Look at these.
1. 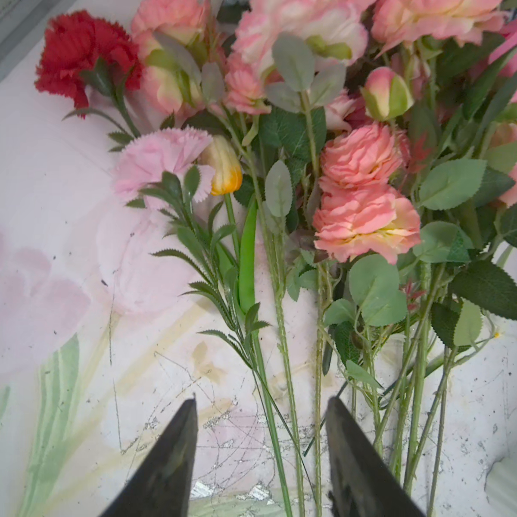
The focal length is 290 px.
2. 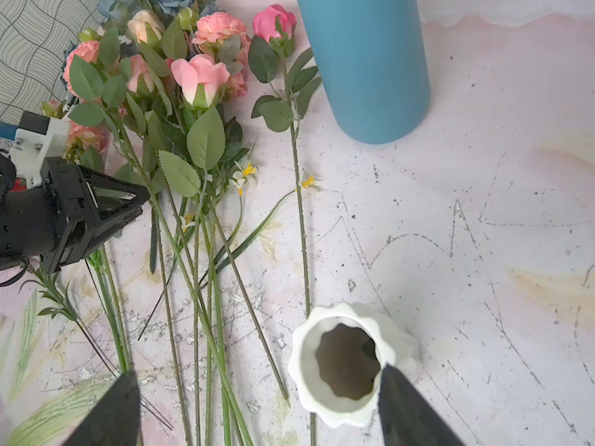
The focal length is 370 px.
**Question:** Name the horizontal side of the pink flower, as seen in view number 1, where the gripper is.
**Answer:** left

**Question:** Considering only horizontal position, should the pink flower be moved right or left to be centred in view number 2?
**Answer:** right

